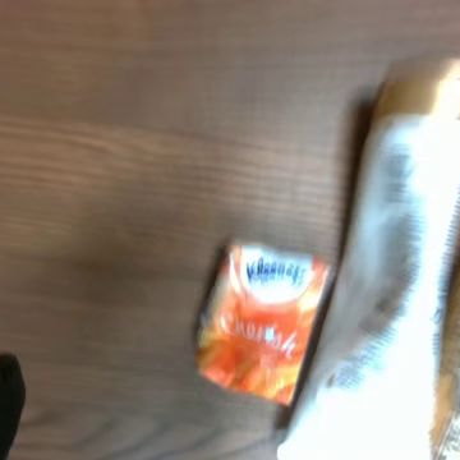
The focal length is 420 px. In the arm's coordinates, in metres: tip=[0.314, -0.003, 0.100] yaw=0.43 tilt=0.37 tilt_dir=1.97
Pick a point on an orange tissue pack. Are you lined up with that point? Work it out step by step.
Orange tissue pack: pixel (258, 317)
Where the gripper would land: (232, 282)
Error right in the image ≈ 0.012 m
Error up in the image ≈ -0.017 m
Image right, in the arm's axes = (cos(yaw), sin(yaw)) = (cos(0.43), sin(0.43)) = (0.909, 0.417)
Image up, in the arm's axes = (-sin(yaw), cos(yaw)) = (-0.417, 0.909)
Move = error right × image right + error up × image up = 0.012 × (0.909, 0.417) + (-0.017) × (-0.417, 0.909) = (0.018, -0.010) m
New position = tip + move = (0.314, -0.003) + (0.018, -0.010) = (0.332, -0.013) m
Length of the move = √(0.018² + (-0.010)²) = 0.021 m
Lined up (within 0.02 m)? 0.021 ≥ 0.02, so no
